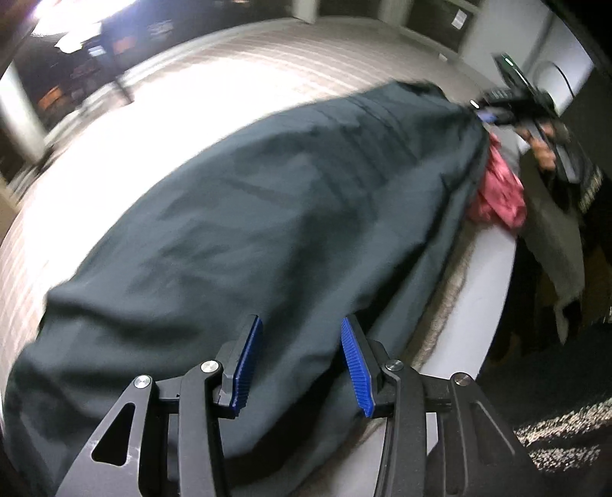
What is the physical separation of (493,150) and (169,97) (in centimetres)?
48.9

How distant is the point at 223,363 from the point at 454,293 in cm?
20.0

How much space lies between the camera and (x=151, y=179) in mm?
205

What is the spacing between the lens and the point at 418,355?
0.159 meters

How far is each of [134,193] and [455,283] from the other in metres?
0.336

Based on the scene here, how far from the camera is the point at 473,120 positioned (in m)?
0.217

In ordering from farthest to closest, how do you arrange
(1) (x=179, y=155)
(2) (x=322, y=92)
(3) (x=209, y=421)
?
1. (2) (x=322, y=92)
2. (1) (x=179, y=155)
3. (3) (x=209, y=421)

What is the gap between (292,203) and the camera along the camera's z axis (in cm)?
16.4

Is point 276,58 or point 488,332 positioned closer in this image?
point 488,332

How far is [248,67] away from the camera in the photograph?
309 mm

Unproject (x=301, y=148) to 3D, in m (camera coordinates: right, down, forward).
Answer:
(-0.002, -0.089, 0.180)

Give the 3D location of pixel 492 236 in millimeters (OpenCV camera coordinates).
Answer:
(231, -26, 218)

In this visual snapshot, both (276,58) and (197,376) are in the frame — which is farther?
(276,58)

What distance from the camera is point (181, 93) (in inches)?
10.65

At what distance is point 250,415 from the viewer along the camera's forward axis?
4.48 inches

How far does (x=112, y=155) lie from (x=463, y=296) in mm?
445

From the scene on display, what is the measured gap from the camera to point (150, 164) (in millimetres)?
212

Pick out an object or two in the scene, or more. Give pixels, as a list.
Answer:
- whole dark garment (291, 214)
